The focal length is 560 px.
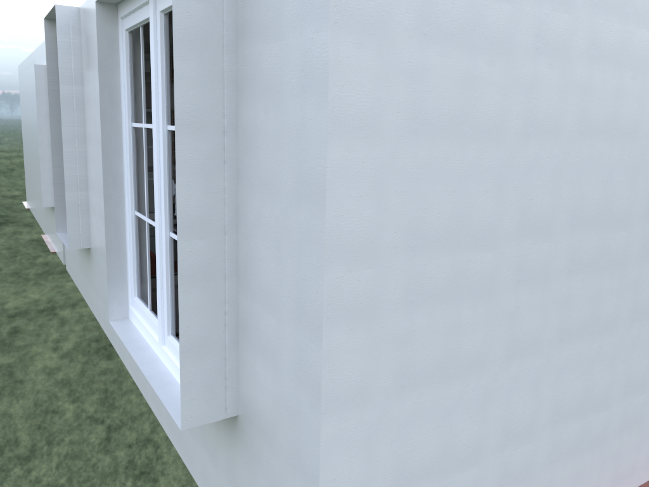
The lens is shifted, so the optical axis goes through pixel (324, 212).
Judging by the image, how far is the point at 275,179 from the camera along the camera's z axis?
81.3 inches

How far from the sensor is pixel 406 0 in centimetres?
182

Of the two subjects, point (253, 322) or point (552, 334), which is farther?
point (552, 334)

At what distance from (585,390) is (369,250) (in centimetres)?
159

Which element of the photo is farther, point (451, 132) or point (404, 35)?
point (451, 132)

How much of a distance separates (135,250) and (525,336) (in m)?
2.39

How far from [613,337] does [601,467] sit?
719 mm

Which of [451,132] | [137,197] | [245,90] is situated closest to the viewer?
[451,132]

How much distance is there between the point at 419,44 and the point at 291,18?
0.44m

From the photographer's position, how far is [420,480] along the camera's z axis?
221 cm

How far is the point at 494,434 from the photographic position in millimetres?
2407

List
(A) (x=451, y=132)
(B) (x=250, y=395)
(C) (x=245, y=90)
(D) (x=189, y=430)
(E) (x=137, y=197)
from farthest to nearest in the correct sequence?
(E) (x=137, y=197) → (D) (x=189, y=430) → (B) (x=250, y=395) → (C) (x=245, y=90) → (A) (x=451, y=132)

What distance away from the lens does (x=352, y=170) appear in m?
1.81

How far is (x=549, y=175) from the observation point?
234 cm

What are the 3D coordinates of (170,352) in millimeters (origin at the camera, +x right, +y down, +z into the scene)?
(-817, 745, 2971)

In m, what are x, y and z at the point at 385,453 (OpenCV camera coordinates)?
(0.22, 0.89, 2.08)

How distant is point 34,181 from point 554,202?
8.51 meters

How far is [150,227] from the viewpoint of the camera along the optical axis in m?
4.47

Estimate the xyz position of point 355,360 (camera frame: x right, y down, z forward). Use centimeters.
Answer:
(11, 51, 194)

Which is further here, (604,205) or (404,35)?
(604,205)

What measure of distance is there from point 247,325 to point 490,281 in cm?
102

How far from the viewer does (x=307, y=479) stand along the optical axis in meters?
2.01

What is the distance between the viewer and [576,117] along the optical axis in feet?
7.81
